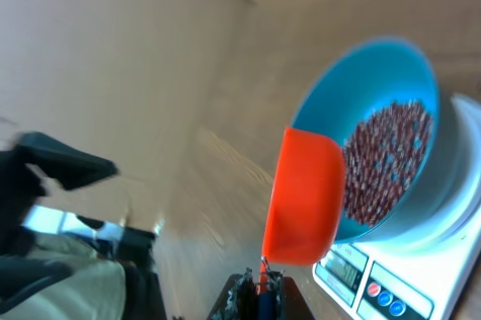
From the lens, the blue bowl is about 0.290 m away.
Physically, the orange scoop is about 0.057 m in length.
In the comparison between the orange scoop and the white scale, the closer to the camera is the orange scoop.
